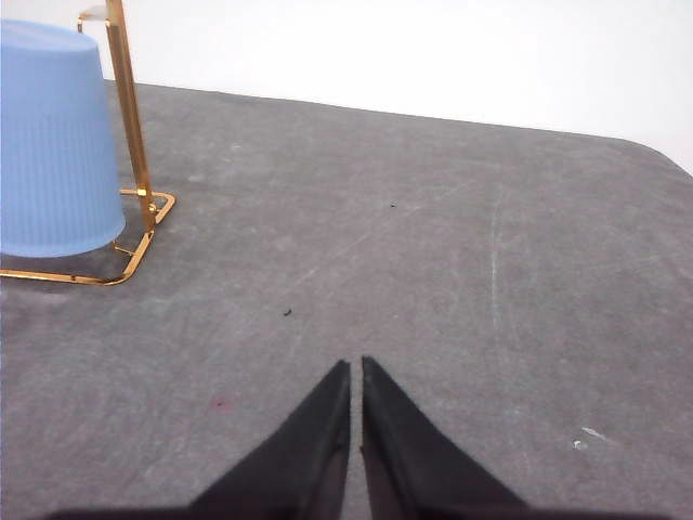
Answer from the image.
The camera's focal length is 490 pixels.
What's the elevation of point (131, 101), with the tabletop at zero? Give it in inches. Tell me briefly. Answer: Its height is 4.0 in.
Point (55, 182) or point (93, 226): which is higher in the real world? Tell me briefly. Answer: Point (55, 182) is higher.
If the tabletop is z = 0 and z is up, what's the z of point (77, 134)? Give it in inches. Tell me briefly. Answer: Its height is 4.1 in.
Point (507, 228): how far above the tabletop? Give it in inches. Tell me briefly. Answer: It's 0.0 in up.
